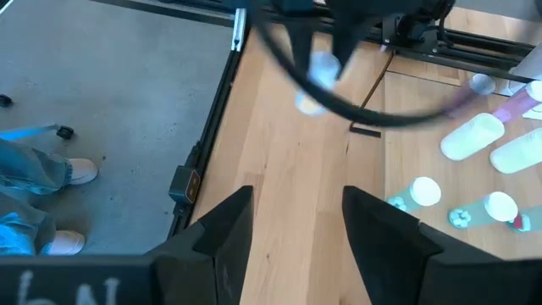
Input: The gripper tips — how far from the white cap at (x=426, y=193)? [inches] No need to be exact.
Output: ~8 inches
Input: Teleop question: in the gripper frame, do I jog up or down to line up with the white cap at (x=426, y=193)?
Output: down
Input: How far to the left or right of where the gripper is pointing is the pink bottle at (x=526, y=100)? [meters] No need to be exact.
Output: 0.30 meters to the right
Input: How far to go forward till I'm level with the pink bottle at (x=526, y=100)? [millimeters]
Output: ~235 millimeters
